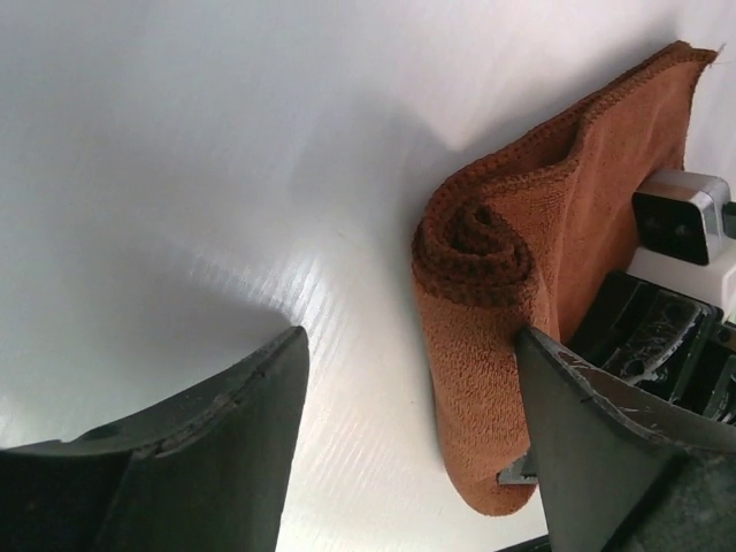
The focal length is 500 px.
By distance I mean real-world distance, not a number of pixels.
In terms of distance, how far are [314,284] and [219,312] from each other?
0.029m

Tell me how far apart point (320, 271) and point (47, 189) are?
7.0 cm

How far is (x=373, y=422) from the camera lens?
191 millimetres

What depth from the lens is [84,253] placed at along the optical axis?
4.30 inches

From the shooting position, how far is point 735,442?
58 mm

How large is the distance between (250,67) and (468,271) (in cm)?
8.0

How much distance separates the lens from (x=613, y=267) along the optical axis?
0.256m

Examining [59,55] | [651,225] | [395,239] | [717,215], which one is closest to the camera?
[59,55]

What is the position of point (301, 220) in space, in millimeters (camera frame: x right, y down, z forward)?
(-18, -16, 140)

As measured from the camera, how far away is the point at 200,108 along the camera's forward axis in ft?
0.372

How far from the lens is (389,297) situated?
0.566ft

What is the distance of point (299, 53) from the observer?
12.3 centimetres

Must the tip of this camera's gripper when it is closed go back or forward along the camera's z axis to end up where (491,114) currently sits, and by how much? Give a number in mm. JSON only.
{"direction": "forward", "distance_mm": 25}

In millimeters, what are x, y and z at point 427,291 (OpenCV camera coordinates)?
(19, 5, 155)

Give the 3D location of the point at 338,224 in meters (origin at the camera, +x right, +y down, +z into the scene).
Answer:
(-0.008, -0.015, 0.148)

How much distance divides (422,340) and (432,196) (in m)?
0.059

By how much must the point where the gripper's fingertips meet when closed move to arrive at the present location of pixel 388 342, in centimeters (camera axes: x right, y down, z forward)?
(-0.6, 0.6, 3.2)

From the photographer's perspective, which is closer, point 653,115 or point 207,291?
point 207,291

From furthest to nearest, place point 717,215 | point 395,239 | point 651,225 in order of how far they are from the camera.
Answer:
point 651,225 → point 717,215 → point 395,239

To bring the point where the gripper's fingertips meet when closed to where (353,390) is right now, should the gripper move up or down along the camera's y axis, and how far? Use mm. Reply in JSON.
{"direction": "down", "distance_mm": 23}

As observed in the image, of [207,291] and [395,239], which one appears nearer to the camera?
[207,291]

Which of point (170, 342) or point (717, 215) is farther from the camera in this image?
point (717, 215)

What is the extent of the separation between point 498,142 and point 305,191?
8.4 cm

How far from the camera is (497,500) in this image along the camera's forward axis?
0.737 ft

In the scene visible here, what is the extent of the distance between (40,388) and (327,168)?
0.277ft

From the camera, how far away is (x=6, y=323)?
10.5 centimetres

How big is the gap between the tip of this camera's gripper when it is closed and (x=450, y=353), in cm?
2.3
